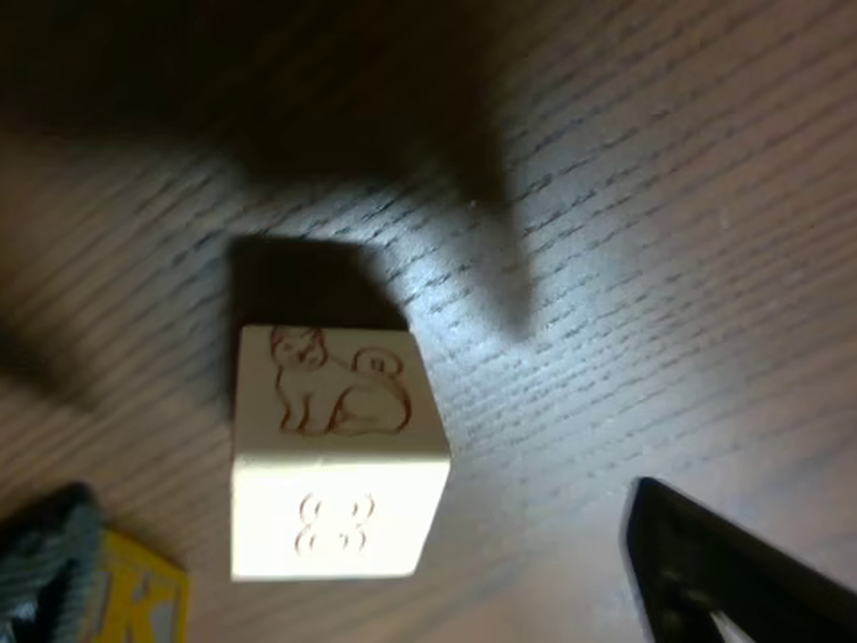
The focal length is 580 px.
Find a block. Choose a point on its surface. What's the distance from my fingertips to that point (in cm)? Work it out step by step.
Where the fingertips would meet: pixel (350, 531), depth ≈ 9.5 cm
Block: pixel (340, 475), depth ≈ 7.9 cm
Forward = object depth - fingertip depth = 7.9 - 9.5 = -1.6 cm
Right of the fingertips ≈ -0.1 cm
Down from the fingertips ≈ -1.3 cm
Straight-line distance = √(forward² + right² + down²) = √((-1.6)² + (-0.1)² + (-1.3)²) = 2.1 cm
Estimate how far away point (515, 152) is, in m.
0.087
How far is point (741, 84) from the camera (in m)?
0.084
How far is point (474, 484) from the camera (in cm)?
13.3
